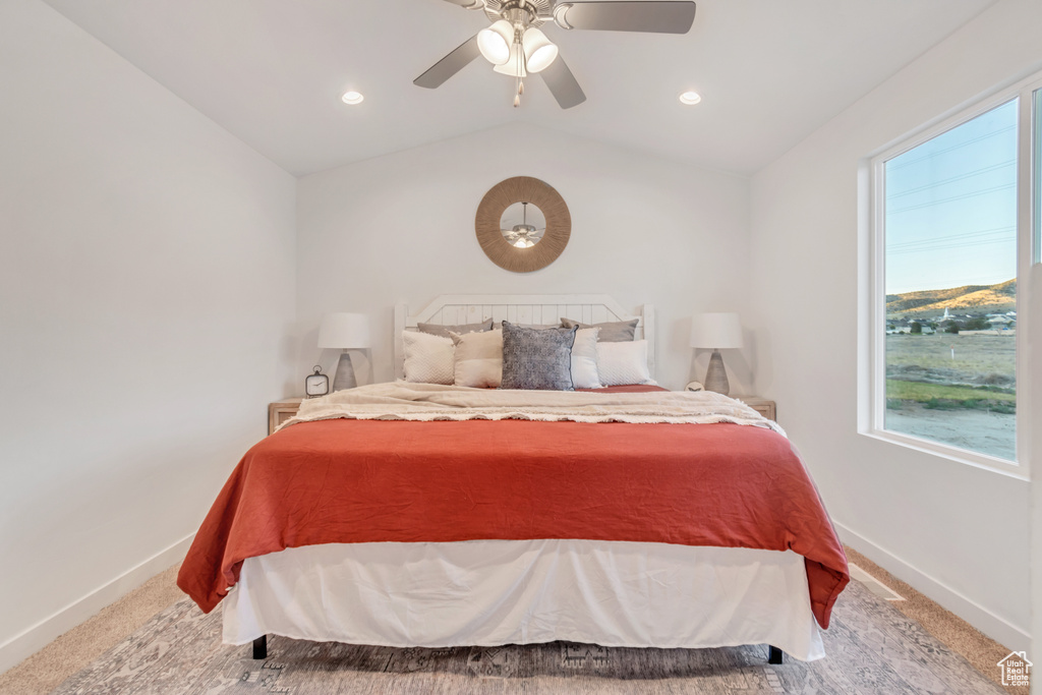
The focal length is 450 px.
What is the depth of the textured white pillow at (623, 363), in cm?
295.9
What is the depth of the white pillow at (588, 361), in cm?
279.4
